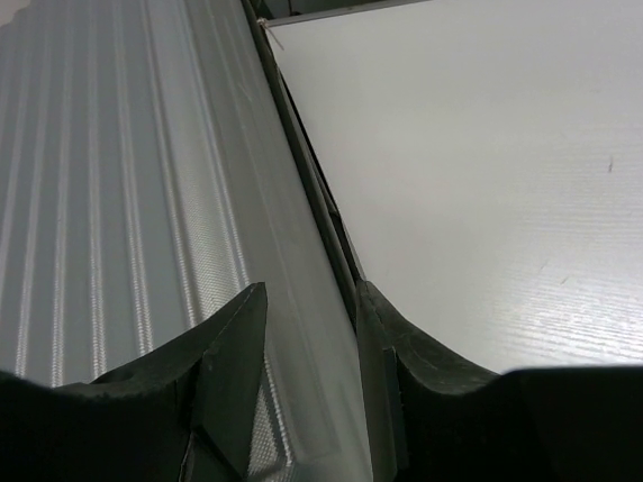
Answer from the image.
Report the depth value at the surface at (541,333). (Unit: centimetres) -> 30.8 cm
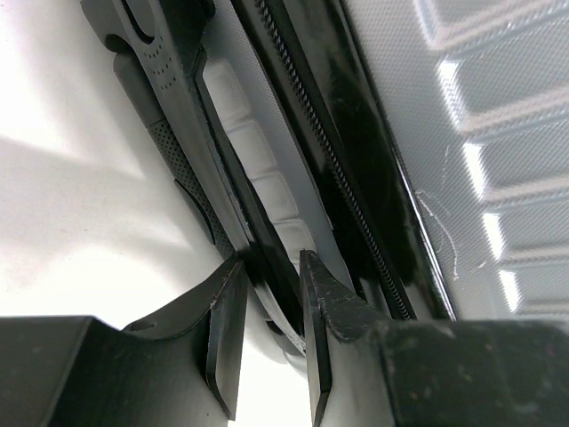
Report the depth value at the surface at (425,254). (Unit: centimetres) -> 11.1 cm
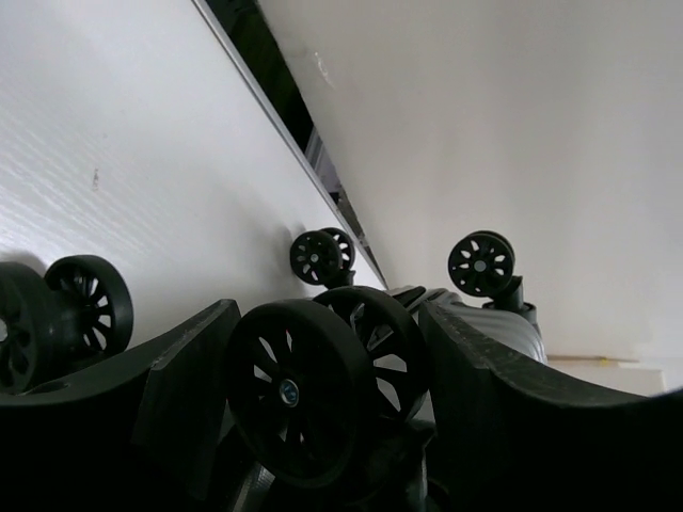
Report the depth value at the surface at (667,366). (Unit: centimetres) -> 81.9 cm
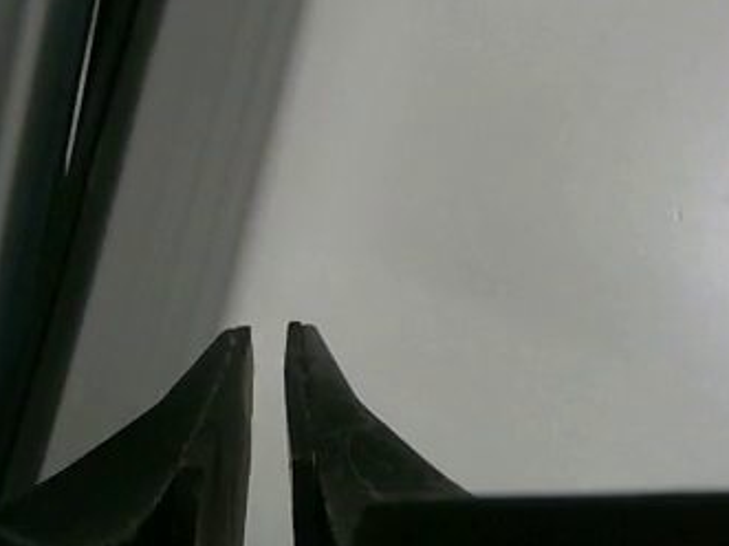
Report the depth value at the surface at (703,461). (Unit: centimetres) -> 26.3 cm
